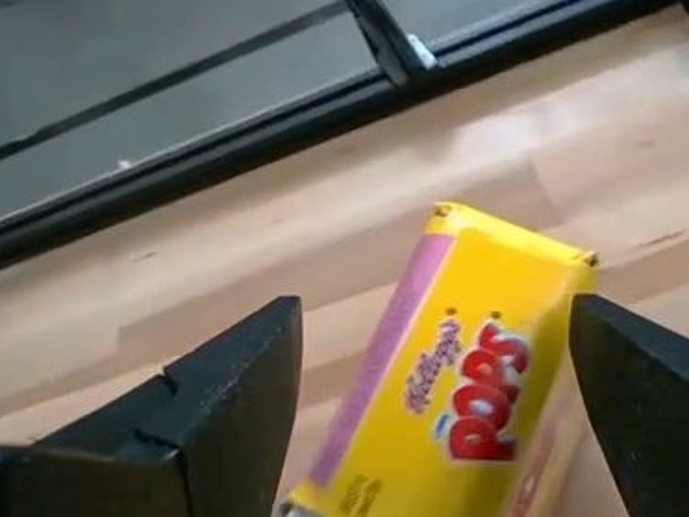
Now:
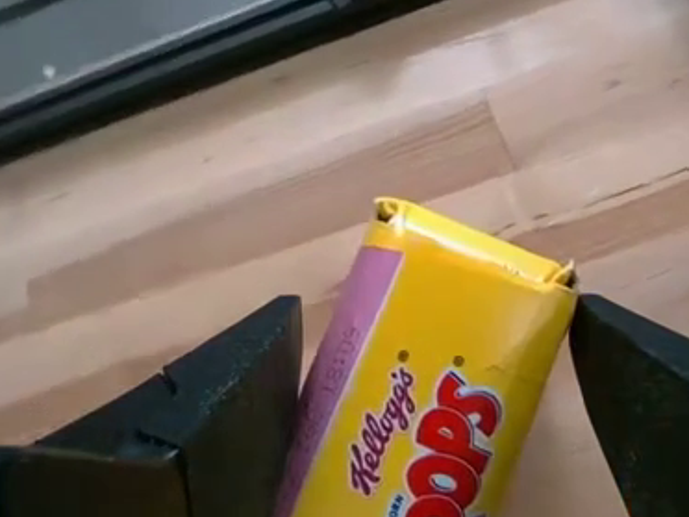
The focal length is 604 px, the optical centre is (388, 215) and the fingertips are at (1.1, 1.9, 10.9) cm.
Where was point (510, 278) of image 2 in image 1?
[541, 257]
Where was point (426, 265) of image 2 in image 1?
[474, 246]
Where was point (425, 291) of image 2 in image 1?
[471, 264]
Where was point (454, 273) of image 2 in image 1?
[496, 251]
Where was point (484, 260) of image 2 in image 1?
[521, 245]
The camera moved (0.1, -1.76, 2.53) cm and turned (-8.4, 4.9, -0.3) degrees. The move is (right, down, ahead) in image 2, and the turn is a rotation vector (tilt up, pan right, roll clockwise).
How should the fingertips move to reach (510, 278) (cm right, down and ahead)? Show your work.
Same point in image 1: (541, 257)
Lens distortion: small
Corrected for the turn = (541, 257) rotated by (8.4, -4.9, 0.3) degrees = (487, 169)
Shift in y = 169 - 278 = -109 px
Pixels from centre = 169 - 215 = -46 px
Depth = (focal length · move down - pixels from centre · move ahead) / shift = (604 · (-1.76) - (-46) · 2.53) / (-109) = (-1063.04 - (-116.38)) / (-109) = -946.66 / (-109) = 8.7 cm
Right of the camera = (x - centre x) · depth / focal length = (510 - 388) · 8.7 / 604 = 1.8 cm
Down from the camera = (y - centre y) · depth / focal length = (278 - 215) · 8.7 / 604 = 0.9 cm
Offset = (right, down, depth) - fingertips = (1.8, 0.9, 8.7) - (1.1, 1.9, 10.9) = (0.7, -1.0, -2.2) cm
Between the fingers? maybe
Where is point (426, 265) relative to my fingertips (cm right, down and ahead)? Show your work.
Same point in image 1: (474, 246)
Lens distortion: small
Corrected for the turn = (474, 246) rotated by (8.4, -4.9, 0.3) degrees = (422, 158)
Shift in y = 158 - 265 = -107 px
Pixels from centre = 158 - 215 = -57 px
Depth = (focal length · move down - pixels from centre · move ahead) / shift = (604 · (-1.76) - (-57) · 2.53) / (-107) = (-1063.04 - (-144.21)) / (-107) = -918.83 / (-107) = 8.6 cm
Right of the camera = (x - centre x) · depth / focal length = (426 - 388) · 8.6 / 604 = 0.5 cm
Down from the camera = (y - centre y) · depth / focal length = (265 - 215) · 8.6 / 604 = 0.7 cm
Offset = (right, down, depth) - fingertips = (0.5, 0.7, 8.6) - (1.1, 1.9, 10.9) = (-0.6, -1.2, -2.3) cm
Between the fingers? no
